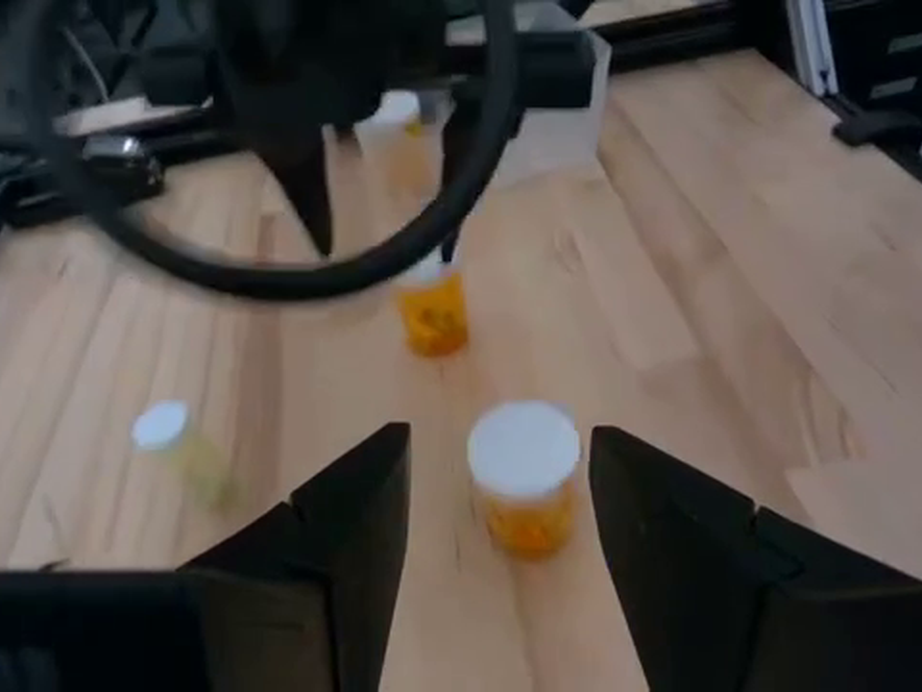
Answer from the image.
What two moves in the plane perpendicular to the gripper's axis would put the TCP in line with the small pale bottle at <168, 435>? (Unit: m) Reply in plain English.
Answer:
It's 0.14 meters left and 0.08 meters down.
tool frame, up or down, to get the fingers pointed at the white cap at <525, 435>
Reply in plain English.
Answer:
Go down.
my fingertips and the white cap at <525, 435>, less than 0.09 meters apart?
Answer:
no
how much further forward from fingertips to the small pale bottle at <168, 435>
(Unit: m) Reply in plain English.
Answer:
0.16 meters along the approach axis.
